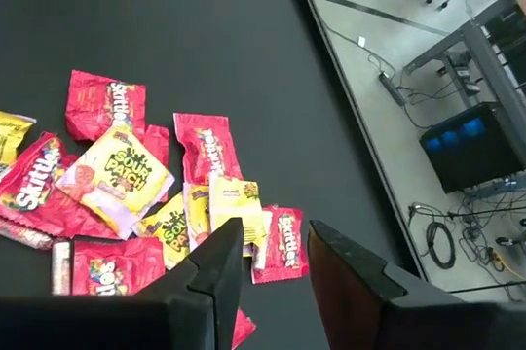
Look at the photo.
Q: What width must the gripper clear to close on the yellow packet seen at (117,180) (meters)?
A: 0.073 meters
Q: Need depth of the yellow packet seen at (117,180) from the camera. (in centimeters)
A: 27.9 centimeters
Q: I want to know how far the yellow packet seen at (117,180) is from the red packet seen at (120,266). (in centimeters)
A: 7.5 centimeters
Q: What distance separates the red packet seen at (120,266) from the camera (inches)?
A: 10.6 inches
